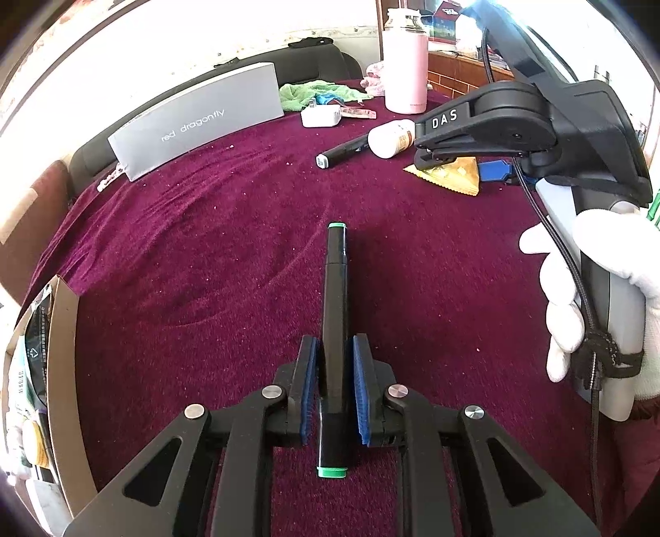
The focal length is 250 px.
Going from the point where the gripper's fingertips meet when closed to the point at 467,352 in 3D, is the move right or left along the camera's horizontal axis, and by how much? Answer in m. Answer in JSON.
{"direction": "right", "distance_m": 0.073}

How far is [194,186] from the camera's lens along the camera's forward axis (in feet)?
0.810

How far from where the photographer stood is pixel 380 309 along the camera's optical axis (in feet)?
0.457

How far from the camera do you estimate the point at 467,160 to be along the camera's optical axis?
177mm

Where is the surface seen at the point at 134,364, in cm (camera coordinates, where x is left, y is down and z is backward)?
(13.7, 5.8, -12.9)

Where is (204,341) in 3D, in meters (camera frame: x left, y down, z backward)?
(0.077, 0.038, -0.137)

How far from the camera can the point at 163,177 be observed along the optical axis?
0.283m

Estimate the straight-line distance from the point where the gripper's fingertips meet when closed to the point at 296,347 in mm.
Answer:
18

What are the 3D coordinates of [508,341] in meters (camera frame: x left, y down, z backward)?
(-0.101, 0.035, -0.116)

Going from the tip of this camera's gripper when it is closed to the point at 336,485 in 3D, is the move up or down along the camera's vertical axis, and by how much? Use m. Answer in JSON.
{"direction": "down", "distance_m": 0.059}

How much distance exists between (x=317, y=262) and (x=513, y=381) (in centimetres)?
14.0

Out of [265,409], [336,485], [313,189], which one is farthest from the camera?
[313,189]

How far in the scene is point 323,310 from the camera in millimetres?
125

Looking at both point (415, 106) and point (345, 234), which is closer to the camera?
point (345, 234)

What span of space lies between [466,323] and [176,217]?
0.861 ft

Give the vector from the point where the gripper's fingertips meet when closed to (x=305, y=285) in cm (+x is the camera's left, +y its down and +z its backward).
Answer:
(1.6, -3.2, -2.4)

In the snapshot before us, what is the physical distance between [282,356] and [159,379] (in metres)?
0.085

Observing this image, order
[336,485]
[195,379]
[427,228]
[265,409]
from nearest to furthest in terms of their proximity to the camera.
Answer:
[265,409], [336,485], [195,379], [427,228]

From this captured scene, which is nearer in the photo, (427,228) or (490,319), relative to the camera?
(490,319)

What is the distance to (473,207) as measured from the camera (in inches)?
7.12

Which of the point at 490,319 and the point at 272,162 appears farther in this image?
the point at 272,162

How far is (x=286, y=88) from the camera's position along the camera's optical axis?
40.5cm

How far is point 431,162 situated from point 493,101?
0.331 feet

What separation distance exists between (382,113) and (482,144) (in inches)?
11.47

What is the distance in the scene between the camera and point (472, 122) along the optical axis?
0.080m

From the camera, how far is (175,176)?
10.95 inches

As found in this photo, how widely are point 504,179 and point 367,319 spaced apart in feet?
0.512
